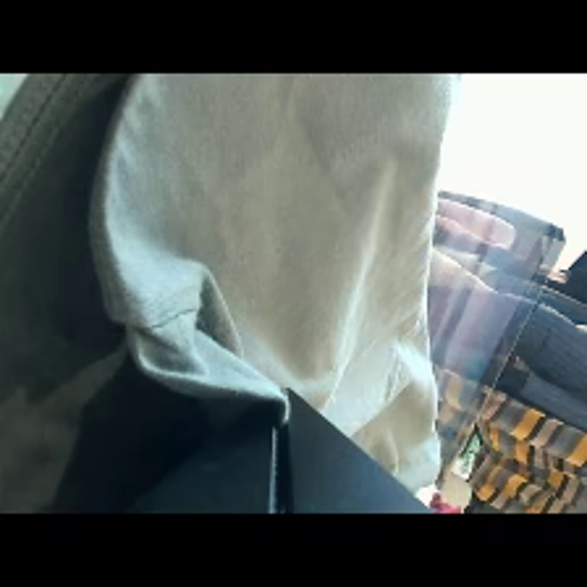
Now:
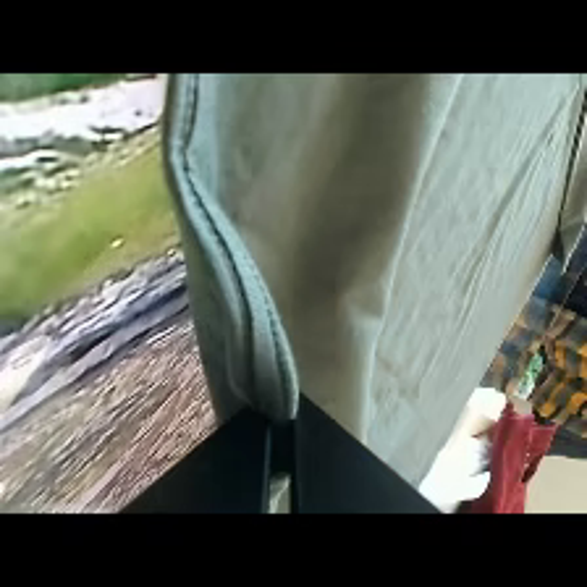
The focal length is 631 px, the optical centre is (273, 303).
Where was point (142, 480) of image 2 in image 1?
out of view
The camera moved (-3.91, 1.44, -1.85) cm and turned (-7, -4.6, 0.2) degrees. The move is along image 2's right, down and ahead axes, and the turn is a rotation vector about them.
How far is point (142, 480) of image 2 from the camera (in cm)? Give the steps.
Match in image 1: out of view, so can't triangulate
Depth by eye ≈ 19.7 cm
